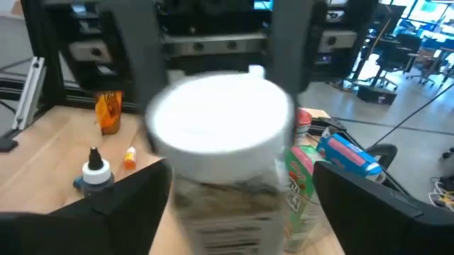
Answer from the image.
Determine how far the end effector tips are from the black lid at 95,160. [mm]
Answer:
207 mm
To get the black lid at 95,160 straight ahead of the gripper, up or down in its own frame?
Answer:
down
